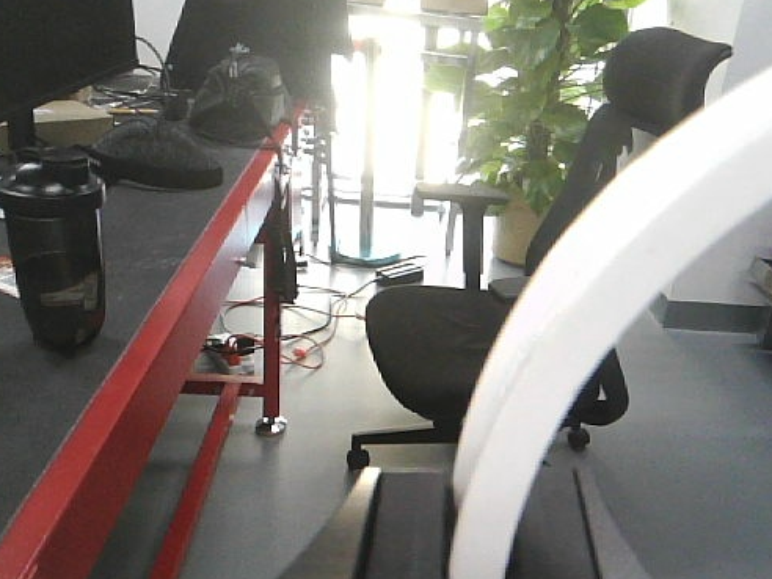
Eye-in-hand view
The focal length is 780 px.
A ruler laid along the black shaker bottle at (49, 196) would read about 0.18 m.
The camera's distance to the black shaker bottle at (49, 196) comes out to 0.66 m.
